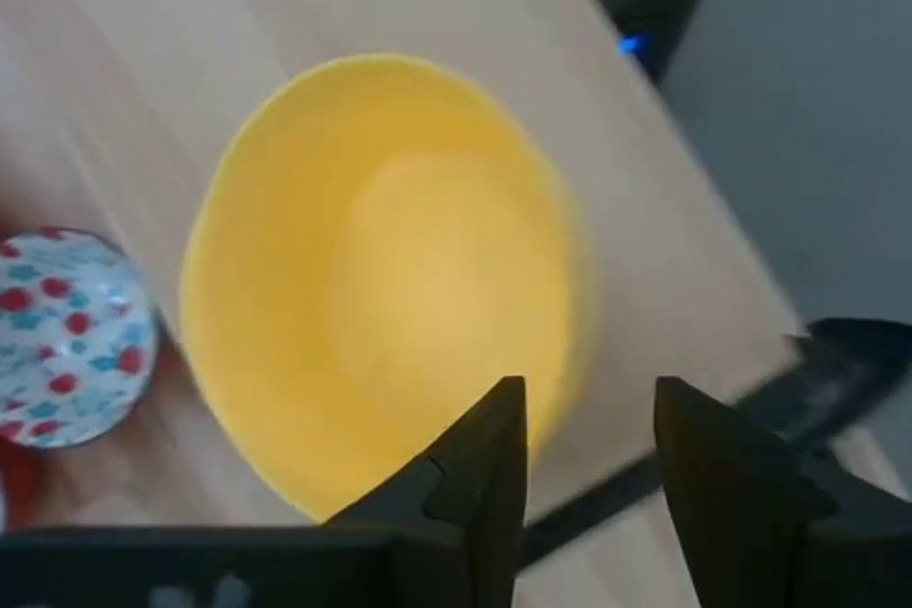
(1) Suppose the picture is rotated 270 degrees clockwise. Is the patterned mini bowl near (x=48, y=325) then in the top or bottom half?
Solution: bottom
(2) To slide the patterned mini bowl near (x=48, y=325) away from the centre of the photo, which side of it should you push on, left or right?
Solution: right
